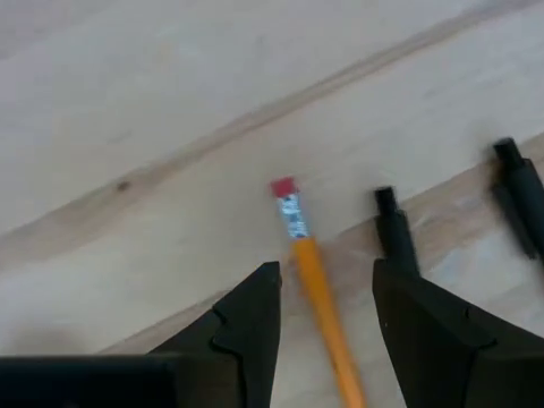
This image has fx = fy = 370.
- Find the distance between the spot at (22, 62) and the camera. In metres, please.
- About 0.116 m.
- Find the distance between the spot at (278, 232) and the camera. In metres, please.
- About 0.126 m.
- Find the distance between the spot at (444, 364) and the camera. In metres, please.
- About 0.063 m.
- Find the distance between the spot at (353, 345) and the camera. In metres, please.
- About 0.132 m.
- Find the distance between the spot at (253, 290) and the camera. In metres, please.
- About 0.083 m.
